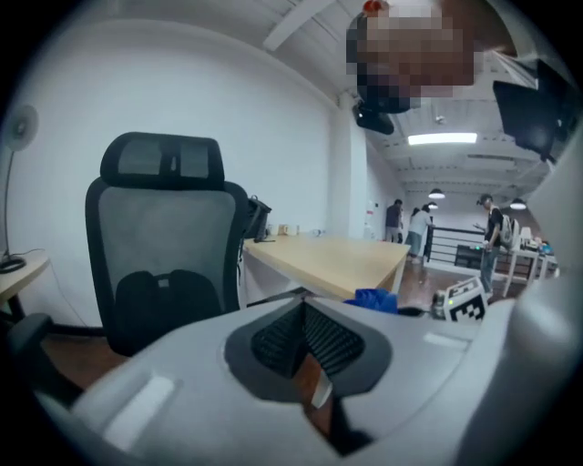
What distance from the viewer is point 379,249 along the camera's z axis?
671 mm

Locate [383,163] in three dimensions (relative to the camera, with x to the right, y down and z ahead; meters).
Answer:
(2.061, -1.587, 2.627)

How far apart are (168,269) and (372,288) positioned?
469mm

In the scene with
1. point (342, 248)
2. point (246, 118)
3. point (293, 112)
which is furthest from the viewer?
point (293, 112)

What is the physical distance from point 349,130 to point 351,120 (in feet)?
0.568

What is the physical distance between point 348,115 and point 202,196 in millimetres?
1942

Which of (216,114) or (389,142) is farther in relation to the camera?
(389,142)

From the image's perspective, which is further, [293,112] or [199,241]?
[293,112]

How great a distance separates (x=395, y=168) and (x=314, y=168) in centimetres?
376.5

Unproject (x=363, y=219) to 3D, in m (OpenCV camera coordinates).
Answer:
(0.876, -0.158, 1.611)

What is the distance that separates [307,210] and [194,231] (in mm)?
1084

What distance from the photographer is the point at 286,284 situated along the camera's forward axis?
44.73 inches

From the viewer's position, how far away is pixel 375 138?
225.4cm

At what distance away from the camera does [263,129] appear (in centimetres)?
91.5

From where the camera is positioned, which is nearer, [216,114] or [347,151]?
[216,114]

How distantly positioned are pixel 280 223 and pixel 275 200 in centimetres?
18.8

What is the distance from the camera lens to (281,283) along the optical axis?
1.104 m

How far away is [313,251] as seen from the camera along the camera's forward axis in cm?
60.3

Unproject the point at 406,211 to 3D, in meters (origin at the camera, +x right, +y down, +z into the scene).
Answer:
(3.701, -0.677, 3.705)

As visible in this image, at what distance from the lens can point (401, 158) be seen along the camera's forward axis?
9.006ft

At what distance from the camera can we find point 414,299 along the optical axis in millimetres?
1404

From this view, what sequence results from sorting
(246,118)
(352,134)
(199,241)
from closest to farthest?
1. (199,241)
2. (246,118)
3. (352,134)

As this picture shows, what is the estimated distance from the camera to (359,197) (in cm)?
151.3
